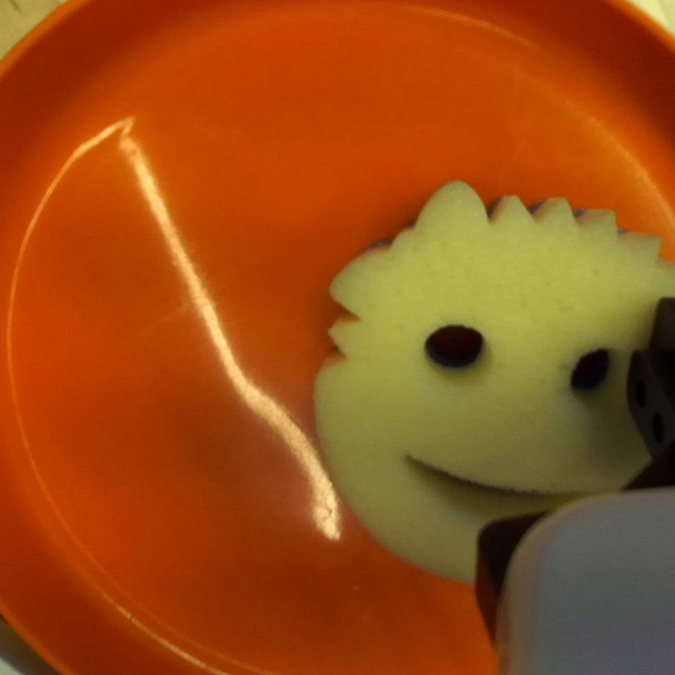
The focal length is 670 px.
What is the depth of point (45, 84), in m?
0.171
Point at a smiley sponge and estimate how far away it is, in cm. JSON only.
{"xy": [491, 287], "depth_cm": 16.4}
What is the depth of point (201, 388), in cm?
20.5
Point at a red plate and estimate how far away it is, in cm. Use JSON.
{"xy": [140, 375], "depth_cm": 20.4}
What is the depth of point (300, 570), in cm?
22.0
